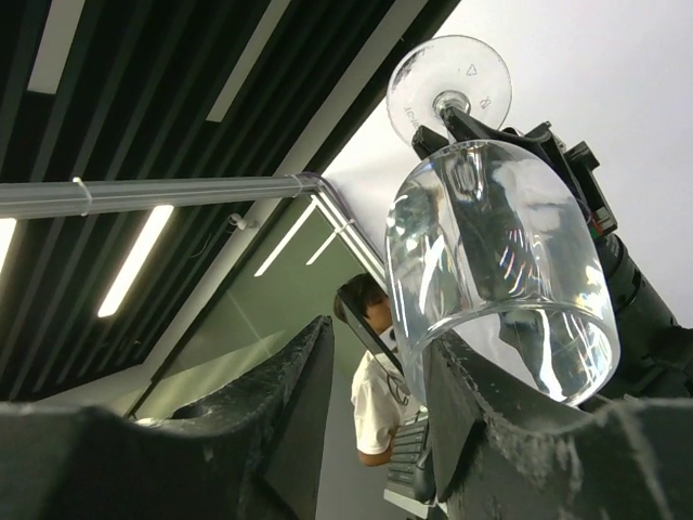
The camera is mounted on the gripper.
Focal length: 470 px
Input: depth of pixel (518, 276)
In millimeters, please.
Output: About 122 millimeters.
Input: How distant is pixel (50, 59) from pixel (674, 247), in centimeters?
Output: About 187.5 centimeters.
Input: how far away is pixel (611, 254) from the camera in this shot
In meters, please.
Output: About 0.248 meters.
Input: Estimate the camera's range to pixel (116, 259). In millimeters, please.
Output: About 2967 millimeters.
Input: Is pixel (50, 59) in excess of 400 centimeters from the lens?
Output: No.
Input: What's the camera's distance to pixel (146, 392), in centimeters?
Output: About 467.4 centimeters.
